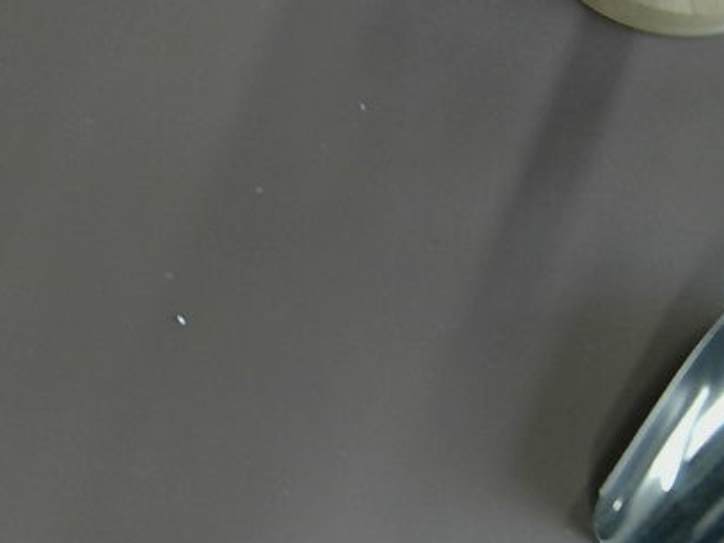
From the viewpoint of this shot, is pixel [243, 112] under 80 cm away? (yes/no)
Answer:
yes
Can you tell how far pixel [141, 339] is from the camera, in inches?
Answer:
Approximately 13.4 in.
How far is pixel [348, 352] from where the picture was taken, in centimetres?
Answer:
Depth: 34.5 cm.
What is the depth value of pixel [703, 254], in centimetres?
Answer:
Depth: 36.0 cm.
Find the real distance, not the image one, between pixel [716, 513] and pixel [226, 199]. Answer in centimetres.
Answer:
Straight line: 23.5 cm.
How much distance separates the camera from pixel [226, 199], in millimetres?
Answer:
349 mm.
